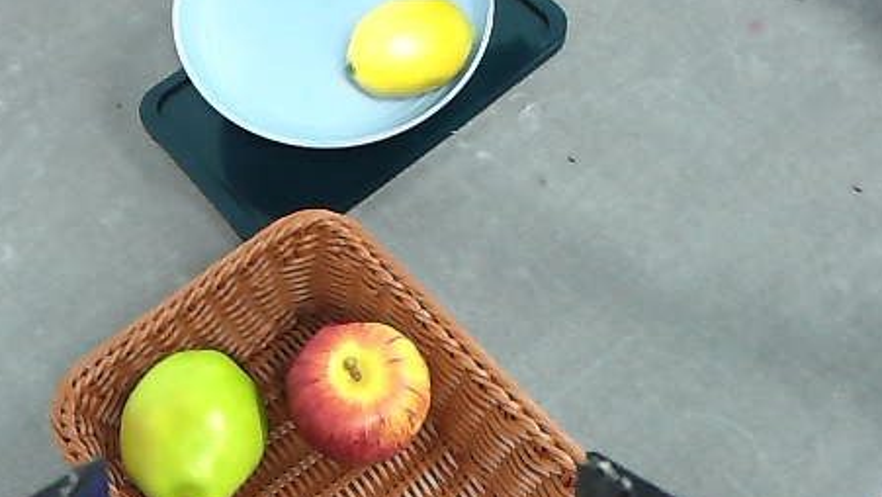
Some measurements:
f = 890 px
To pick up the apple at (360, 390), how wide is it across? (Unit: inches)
2.8 inches
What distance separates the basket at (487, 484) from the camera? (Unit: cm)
47.5 centimetres
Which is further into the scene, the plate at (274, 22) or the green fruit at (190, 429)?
the plate
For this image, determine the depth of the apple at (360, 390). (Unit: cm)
43.7 centimetres
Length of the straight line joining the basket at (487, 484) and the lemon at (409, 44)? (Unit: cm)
27.3 centimetres
